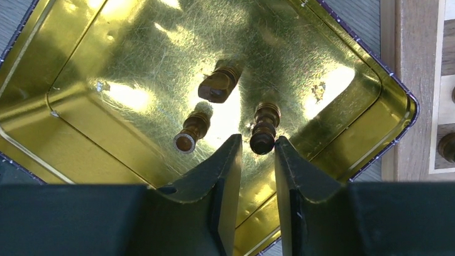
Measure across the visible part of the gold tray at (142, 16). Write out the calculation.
True span ≈ 17.9 cm
Opposite edges: (28, 18), (380, 153)
Span in pixels = √((380 − 28)² + (153 − 18)²) = 377 px
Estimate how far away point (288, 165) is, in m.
0.10
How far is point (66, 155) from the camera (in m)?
0.17
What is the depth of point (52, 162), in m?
0.16
